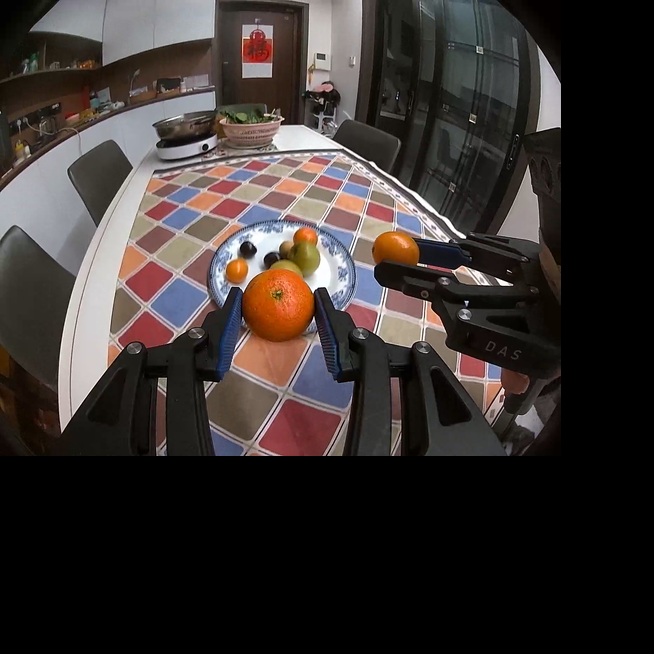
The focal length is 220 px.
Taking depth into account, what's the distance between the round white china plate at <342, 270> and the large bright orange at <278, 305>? 232 millimeters.
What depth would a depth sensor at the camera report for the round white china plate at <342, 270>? 312 millimeters.
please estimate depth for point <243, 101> 1973 millimeters.
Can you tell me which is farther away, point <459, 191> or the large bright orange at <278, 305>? Point <459, 191>.
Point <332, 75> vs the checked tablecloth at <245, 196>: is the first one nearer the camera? No.
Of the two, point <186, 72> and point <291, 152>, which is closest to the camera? Point <291, 152>.
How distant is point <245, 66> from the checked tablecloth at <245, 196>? 2110 millimeters.
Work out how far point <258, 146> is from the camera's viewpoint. 757 millimeters.
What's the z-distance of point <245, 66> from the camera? 1711 millimeters.
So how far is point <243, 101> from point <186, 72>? 734 millimeters.
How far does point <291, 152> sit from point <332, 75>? 1870 millimeters.
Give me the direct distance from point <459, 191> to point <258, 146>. 1268 millimeters.
